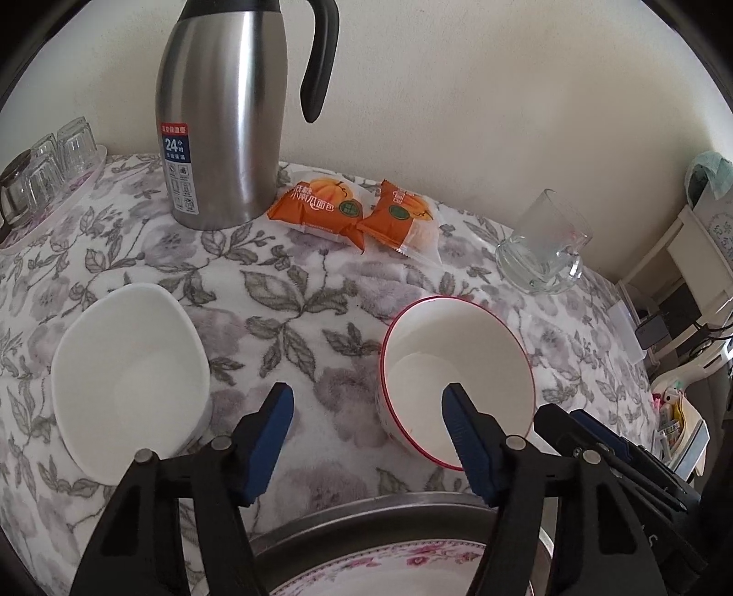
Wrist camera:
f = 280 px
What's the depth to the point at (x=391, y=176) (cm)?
The distance between the lens and the point at (x=391, y=176) is 38.3 centimetres.

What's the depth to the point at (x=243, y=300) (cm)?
The distance between the lens and the point at (x=243, y=300) is 20.7 centimetres.

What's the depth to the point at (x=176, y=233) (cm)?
The distance between the lens and the point at (x=176, y=233) is 23.3 centimetres.

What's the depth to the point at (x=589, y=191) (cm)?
The distance between the lens and the point at (x=589, y=191) is 33.9 centimetres.

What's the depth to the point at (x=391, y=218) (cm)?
The distance between the lens and the point at (x=391, y=218) is 25.5 centimetres.

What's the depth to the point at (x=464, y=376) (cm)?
The distance between the lens and the point at (x=464, y=376) is 22.2 centimetres.

